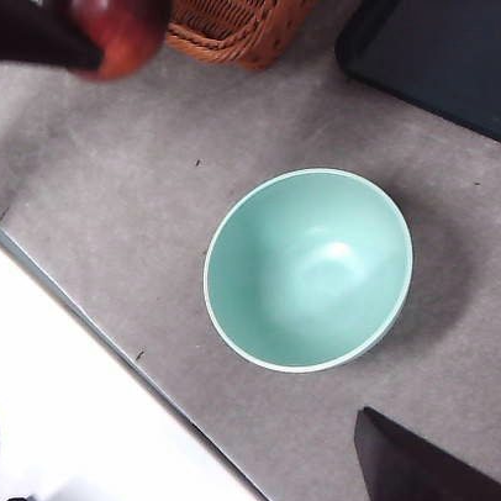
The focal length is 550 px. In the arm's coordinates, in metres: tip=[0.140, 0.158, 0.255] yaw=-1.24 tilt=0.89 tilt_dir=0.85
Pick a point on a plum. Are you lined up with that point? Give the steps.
Plum: pixel (122, 31)
Where the gripper would land if it went straight down: (394, 482)
Gap right in the picture ≈ -0.036 m
Gap up in the picture ≈ 0.149 m
Picture right, in the arm's axes = (cos(yaw), sin(yaw)) = (cos(-1.24), sin(-1.24)) = (0.325, -0.946)
Picture up, in the arm's axes = (-sin(yaw), cos(yaw)) = (0.946, 0.325)
Move = gap right * picture right + gap up * picture up = -0.036 * (0.325, -0.946) + 0.149 * (0.946, 0.325) = (0.129, 0.082) m
New position = tip + move = (0.140, 0.158) + (0.129, 0.082) = (0.269, 0.240) m
Distance to move = sqrt(0.129^2 + 0.082^2) = 0.153 m
Lined up (within 0.02 m)? 0.153 >= 0.02, so no
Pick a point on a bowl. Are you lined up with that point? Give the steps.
Bowl: pixel (307, 268)
Where the gripper would land if it went straight down: (394, 482)
Gap right in the picture ≈ -0.035 m
Gap up in the picture ≈ 0.133 m
Picture right, in the arm's axes = (cos(yaw), sin(yaw)) = (cos(-1.24), sin(-1.24)) = (0.325, -0.946)
Picture up, in the arm's axes = (-sin(yaw), cos(yaw)) = (0.946, 0.325)
Move = gap right * picture right + gap up * picture up = -0.035 * (0.325, -0.946) + 0.133 * (0.946, 0.325) = (0.114, 0.076) m
New position = tip + move = (0.140, 0.158) + (0.114, 0.076) = (0.254, 0.234) m
Distance to move = sqrt(0.114^2 + 0.076^2) = 0.137 m
Lined up (within 0.02 m)? 0.137 >= 0.02, so no
